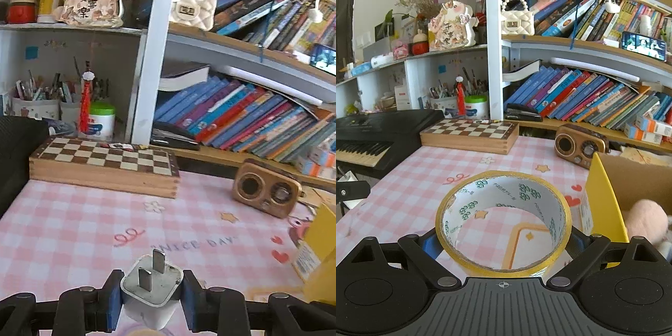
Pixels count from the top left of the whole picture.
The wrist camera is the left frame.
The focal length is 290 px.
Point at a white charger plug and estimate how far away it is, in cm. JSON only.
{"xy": [152, 295], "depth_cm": 12.5}
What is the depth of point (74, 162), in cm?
50.7
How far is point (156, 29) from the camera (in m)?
0.507
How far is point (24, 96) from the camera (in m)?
0.706
